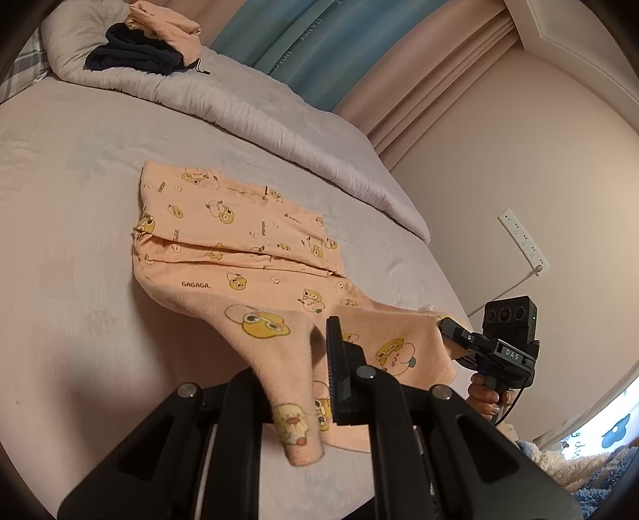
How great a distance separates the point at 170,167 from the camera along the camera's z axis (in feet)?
1.021

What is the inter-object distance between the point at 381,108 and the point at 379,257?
122.7 cm

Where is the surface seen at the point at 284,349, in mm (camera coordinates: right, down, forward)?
(-12, 30, 81)

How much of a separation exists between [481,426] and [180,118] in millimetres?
635

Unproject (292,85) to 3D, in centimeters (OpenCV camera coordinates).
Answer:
(-15.4, -95.9, 108.6)

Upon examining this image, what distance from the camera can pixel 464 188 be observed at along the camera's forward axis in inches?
51.34

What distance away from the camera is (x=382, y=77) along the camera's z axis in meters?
1.137

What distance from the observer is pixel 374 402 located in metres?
0.062

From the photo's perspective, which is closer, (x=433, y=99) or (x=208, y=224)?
(x=208, y=224)

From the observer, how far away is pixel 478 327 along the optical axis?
44.25 inches

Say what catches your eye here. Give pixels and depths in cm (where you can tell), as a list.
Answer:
- wall socket strip (522, 244): 99.5 cm
- grey-pink bed sheet (59, 240)
- rolled duvet (239, 104): 49.5 cm

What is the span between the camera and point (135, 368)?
143 mm

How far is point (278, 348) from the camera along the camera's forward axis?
0.265 ft

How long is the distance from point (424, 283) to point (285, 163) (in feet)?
1.785

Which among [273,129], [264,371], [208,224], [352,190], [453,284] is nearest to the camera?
[264,371]

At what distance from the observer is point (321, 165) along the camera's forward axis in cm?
65.4

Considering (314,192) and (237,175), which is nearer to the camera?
(237,175)

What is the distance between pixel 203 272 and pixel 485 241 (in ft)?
4.651
